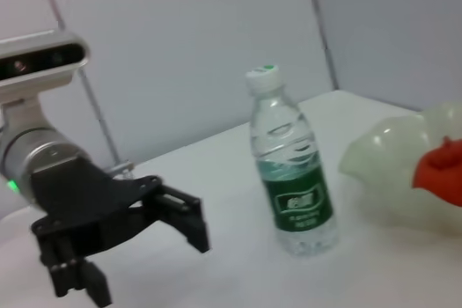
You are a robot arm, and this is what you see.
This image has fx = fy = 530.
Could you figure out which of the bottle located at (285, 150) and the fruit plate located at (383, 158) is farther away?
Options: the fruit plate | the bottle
the fruit plate
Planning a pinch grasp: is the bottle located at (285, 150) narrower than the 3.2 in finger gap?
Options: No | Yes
Yes
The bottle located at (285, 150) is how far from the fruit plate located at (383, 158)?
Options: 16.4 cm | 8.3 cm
16.4 cm
